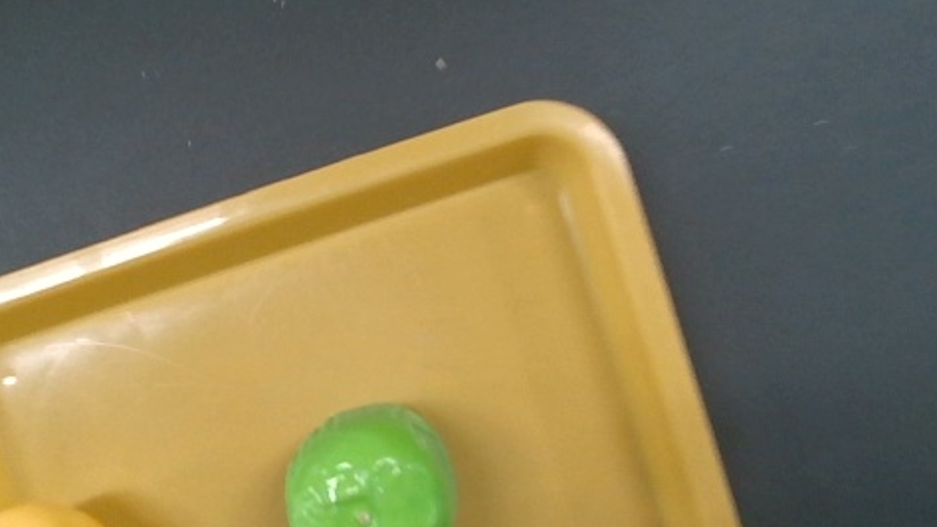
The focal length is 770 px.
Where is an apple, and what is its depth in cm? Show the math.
Position in the image: (371, 496)
Endpoints: (287, 520), (455, 479)
Span in the image = √((455 − 287)² + (520 − 479)²) = 173 px
Actual span ≈ 6.6 cm
Distance = focal length × actual span ÷ span in the image = 770 × 6.6 ÷ 173 = 29.4 cm
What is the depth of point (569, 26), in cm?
34.4
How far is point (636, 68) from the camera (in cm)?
34.3
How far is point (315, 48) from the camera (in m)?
0.348
